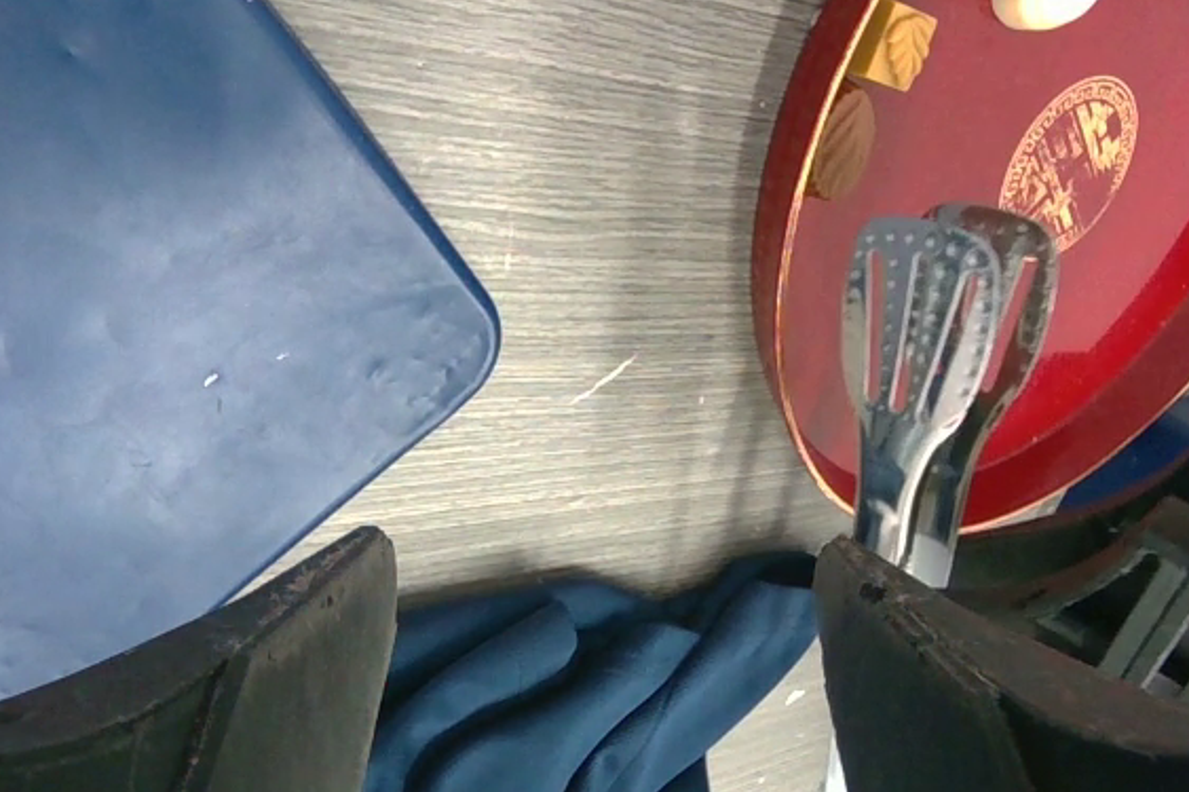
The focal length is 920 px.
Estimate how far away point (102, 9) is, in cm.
17.2
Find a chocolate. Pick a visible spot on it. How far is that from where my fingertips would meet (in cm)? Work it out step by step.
Where the fingertips would meet: at (601, 544), depth ≈ 14.9 cm
Chocolate: at (850, 132), depth ≈ 28.2 cm
Ahead = object depth - fingertip depth = 28.2 - 14.9 = 13.3 cm
Right of the fingertips ≈ 7.5 cm
Down from the fingertips ≈ -11.2 cm
Total distance = √(ahead² + right² + down²) = √(13.3² + 7.5² + (-11.2)²) = 18.9 cm
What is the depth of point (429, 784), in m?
0.287
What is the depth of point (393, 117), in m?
0.217
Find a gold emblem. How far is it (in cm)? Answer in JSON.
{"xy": [1073, 155], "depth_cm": 33.8}
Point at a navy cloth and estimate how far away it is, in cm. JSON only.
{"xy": [569, 687], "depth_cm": 31.4}
